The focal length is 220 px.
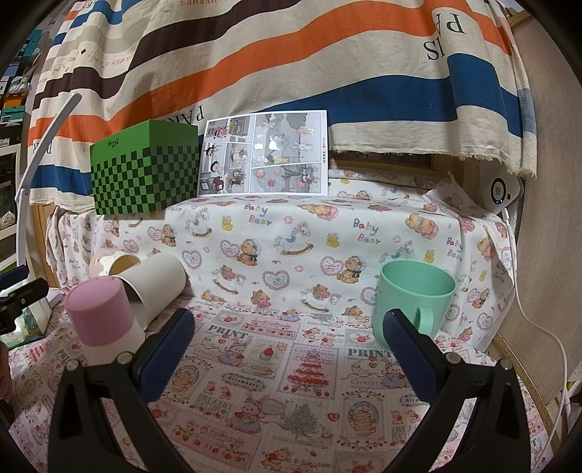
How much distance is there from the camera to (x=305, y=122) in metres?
0.339

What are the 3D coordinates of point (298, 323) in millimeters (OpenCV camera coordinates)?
(11, 101, 278)

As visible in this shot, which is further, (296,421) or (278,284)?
(278,284)

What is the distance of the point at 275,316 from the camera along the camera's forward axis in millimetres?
292

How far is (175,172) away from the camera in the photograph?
297mm

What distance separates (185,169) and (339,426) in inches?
15.55

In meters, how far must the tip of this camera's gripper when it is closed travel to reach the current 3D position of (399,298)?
0.120

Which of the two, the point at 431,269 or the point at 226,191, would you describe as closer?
the point at 431,269

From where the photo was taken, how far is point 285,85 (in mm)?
322

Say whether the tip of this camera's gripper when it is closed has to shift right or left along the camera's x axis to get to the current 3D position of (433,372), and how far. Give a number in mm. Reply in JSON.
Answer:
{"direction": "right", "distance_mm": 49}

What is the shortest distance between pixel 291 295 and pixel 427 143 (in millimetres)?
274

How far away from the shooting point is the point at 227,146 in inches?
13.92

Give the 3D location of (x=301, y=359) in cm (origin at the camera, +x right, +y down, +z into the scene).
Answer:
(1.2, 12.2, 21.6)

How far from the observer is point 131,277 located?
0.221 meters

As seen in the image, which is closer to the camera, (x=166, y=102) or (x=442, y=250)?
(x=442, y=250)

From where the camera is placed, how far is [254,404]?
0.160 m

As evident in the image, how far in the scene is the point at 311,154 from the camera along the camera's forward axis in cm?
34.1

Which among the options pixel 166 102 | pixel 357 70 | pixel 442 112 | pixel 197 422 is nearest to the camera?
pixel 197 422

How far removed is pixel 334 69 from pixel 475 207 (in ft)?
1.046

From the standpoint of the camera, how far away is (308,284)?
0.285m

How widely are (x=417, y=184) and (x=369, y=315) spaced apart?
0.232m

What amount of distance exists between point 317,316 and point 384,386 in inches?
5.46

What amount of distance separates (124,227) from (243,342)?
0.892ft

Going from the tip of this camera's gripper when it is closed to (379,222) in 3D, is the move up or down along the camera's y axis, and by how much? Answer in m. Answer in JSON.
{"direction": "up", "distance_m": 0.062}

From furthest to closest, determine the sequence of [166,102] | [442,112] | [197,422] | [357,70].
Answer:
[166,102] → [357,70] → [442,112] → [197,422]

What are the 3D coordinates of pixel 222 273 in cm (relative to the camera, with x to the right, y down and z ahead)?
(-9.5, 4.0, 30.5)

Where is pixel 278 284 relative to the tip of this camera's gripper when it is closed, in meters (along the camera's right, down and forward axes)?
(-0.016, 0.015, 0.161)
